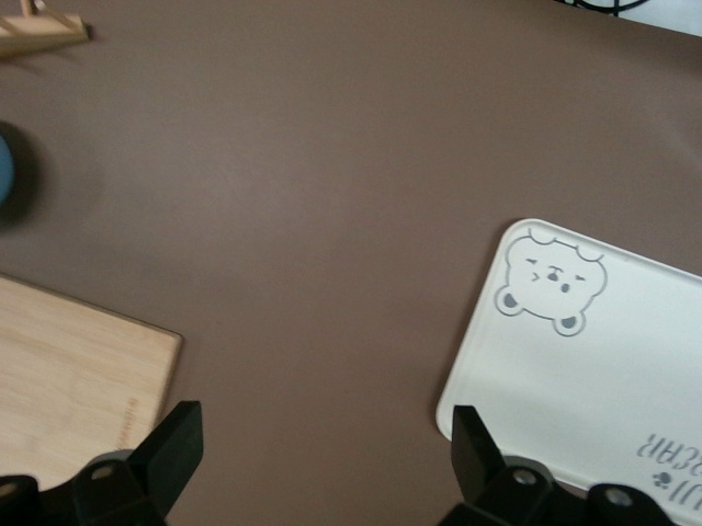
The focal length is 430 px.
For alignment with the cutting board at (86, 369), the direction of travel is left.
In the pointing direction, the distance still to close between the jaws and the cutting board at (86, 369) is 31.8 centimetres.
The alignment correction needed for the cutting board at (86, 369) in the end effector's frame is 30.2 centimetres to the left and 8.5 centimetres down.
